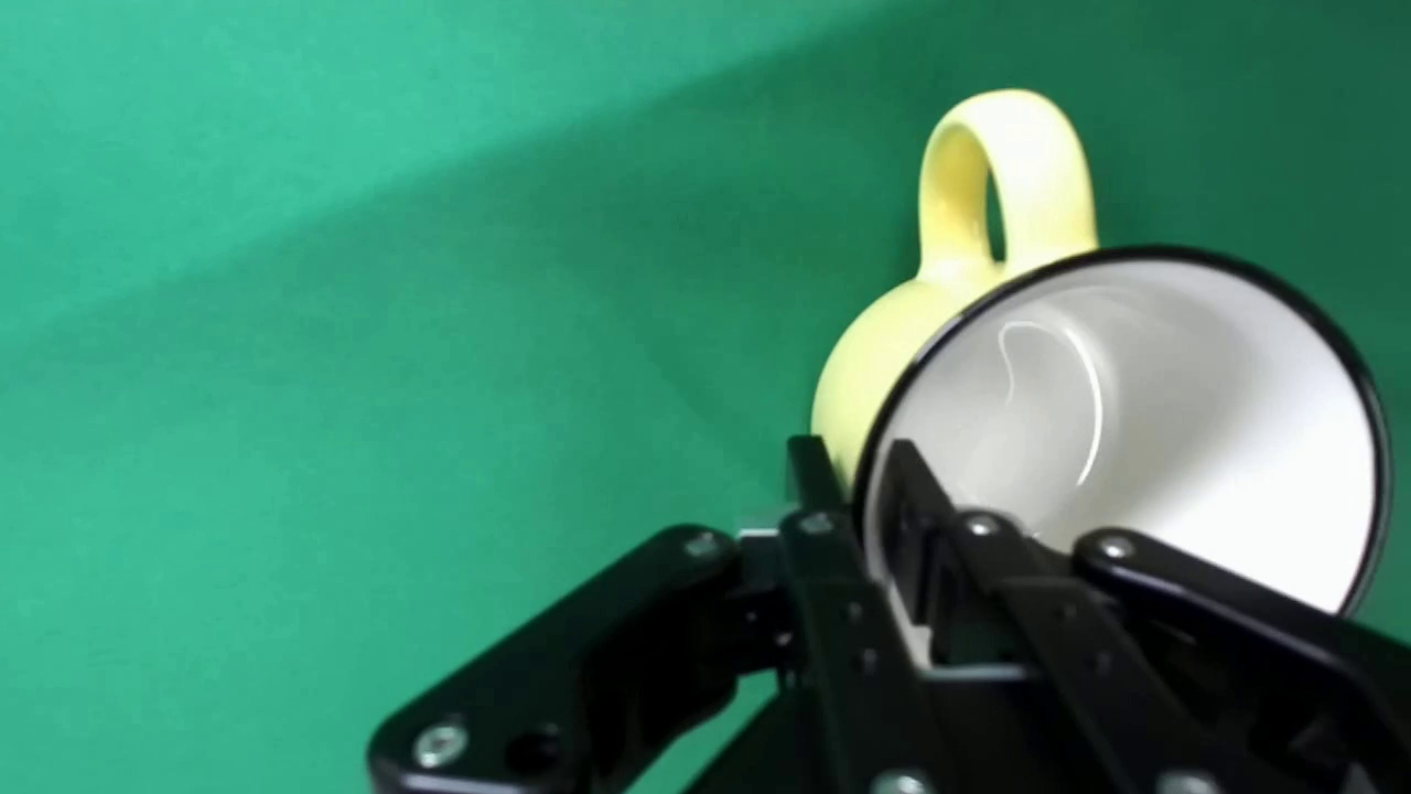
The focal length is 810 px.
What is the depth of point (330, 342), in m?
0.216
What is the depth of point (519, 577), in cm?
23.2
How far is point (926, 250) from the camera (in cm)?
20.2
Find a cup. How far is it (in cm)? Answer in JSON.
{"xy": [1119, 387], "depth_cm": 19.4}
